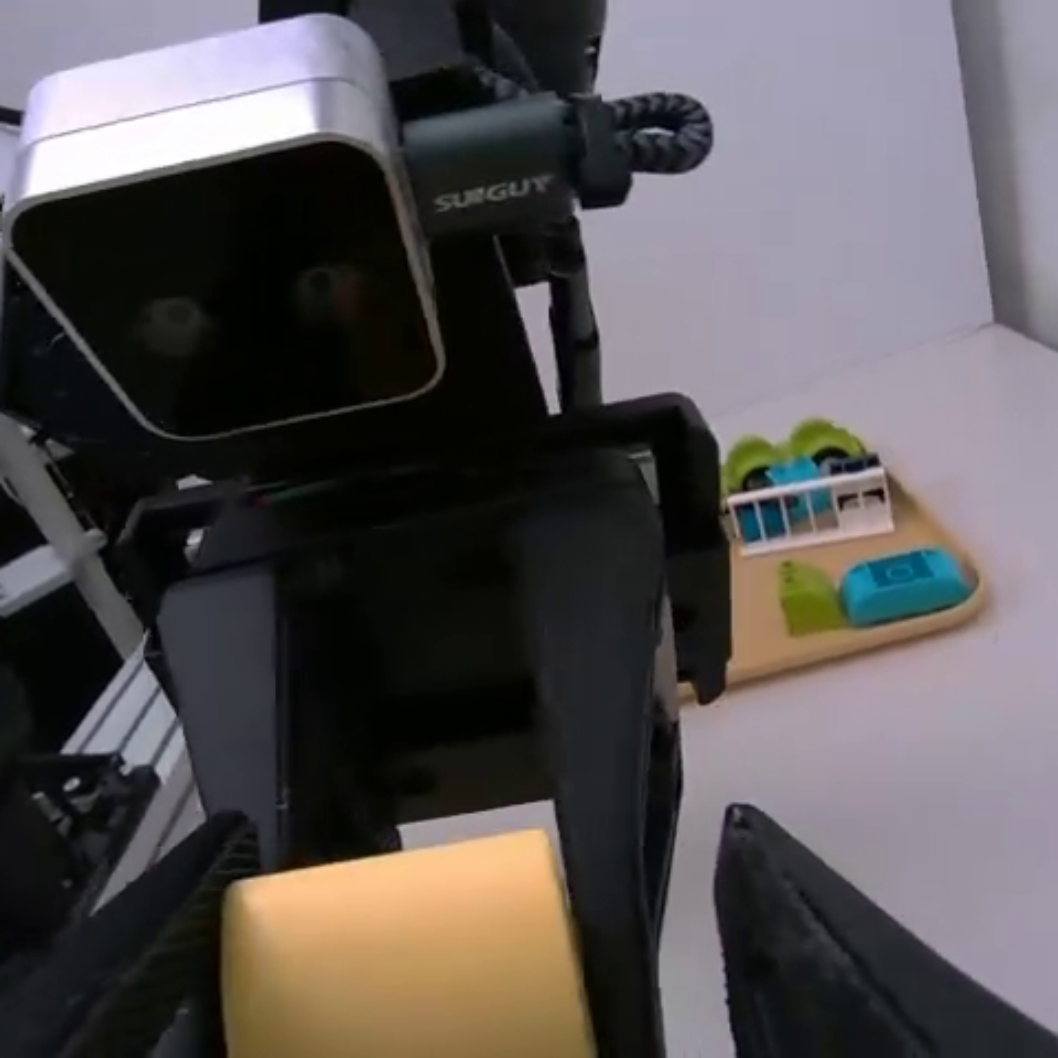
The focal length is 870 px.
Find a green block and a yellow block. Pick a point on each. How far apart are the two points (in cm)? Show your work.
Green block: at (810, 596), depth: about 48.1 cm
Yellow block: at (426, 953), depth: about 7.6 cm
Gap in the image plane: about 18.8 cm
Depth gap = 48.1 - 7.6 = 40.5 cm
Total distance = sqrt(gap in the image plane^2 + depth gap^2) = sqrt(18.8^2 + 40.5^2) = 44.7 cm
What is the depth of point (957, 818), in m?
0.358
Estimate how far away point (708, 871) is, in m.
0.382
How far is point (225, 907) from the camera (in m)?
0.082
